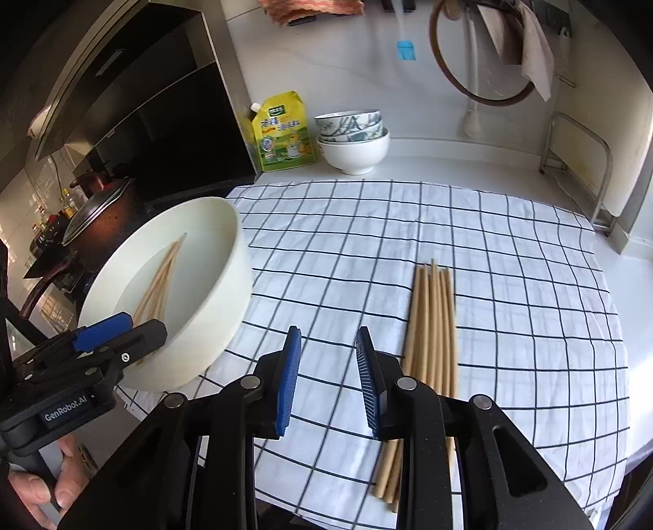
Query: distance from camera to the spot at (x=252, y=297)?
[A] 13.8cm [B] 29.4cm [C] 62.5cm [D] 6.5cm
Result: B
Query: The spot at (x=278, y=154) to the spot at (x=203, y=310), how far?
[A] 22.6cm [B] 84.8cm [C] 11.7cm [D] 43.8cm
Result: D
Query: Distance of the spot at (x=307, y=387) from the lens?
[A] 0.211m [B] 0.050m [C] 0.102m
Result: A
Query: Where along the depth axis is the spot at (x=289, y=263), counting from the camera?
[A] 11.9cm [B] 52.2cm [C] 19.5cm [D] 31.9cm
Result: D
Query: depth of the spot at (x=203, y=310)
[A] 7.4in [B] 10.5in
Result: A
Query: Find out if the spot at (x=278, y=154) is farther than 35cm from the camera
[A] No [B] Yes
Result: B
